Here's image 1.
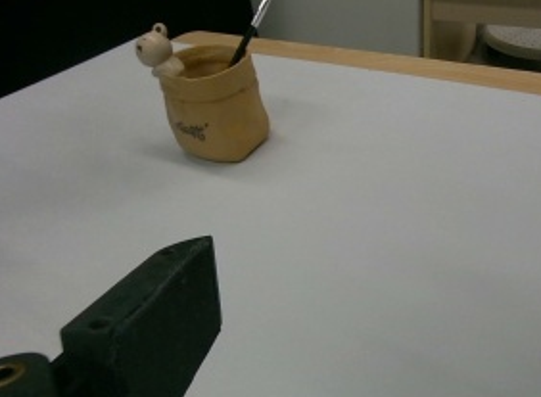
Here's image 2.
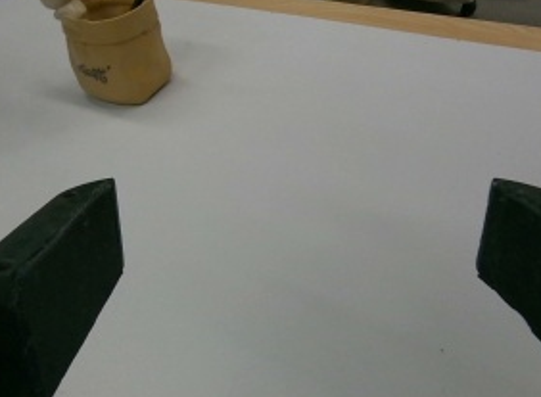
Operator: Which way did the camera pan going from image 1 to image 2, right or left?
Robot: right
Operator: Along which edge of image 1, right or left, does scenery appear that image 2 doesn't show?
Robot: left
